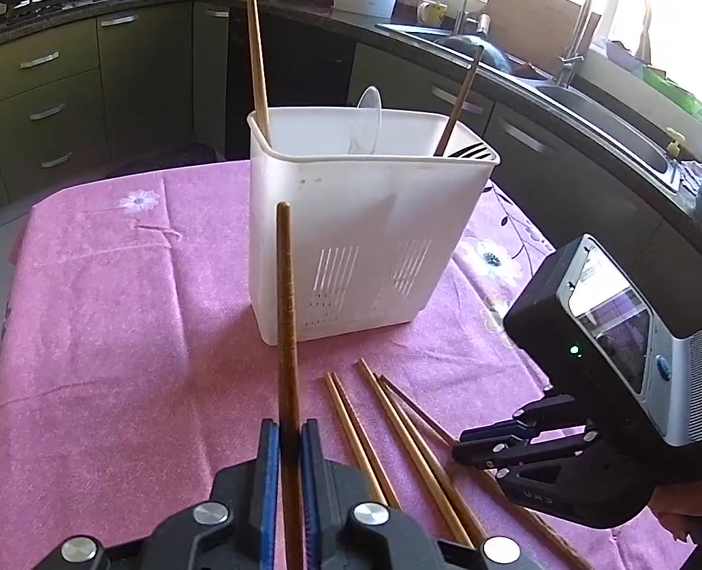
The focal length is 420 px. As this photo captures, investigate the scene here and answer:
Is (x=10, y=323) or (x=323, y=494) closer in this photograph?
(x=323, y=494)

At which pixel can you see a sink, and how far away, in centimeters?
(611, 110), 98.6 centimeters

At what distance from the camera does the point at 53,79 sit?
1.103 m

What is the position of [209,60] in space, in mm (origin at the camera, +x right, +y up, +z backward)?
(-514, 902, -1412)

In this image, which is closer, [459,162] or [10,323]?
[459,162]

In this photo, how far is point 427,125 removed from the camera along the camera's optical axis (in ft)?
0.882

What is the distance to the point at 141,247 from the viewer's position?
0.344 metres

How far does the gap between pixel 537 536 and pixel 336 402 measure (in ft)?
0.582

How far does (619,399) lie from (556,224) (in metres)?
0.740

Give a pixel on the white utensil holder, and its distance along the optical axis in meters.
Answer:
[359,239], 0.243 meters

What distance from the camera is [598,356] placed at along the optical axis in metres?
0.138

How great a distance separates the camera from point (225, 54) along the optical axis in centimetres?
132.6

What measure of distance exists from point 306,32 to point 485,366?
1.073m

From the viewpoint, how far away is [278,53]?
115.0 centimetres

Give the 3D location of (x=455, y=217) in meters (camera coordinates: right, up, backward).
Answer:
(0.067, 0.043, -0.259)

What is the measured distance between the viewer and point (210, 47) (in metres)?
1.370

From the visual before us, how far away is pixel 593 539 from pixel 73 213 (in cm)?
55.9

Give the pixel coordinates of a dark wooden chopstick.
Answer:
(286, 328)

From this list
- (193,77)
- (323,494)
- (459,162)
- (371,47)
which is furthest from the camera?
(193,77)

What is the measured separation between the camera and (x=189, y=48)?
1446 mm
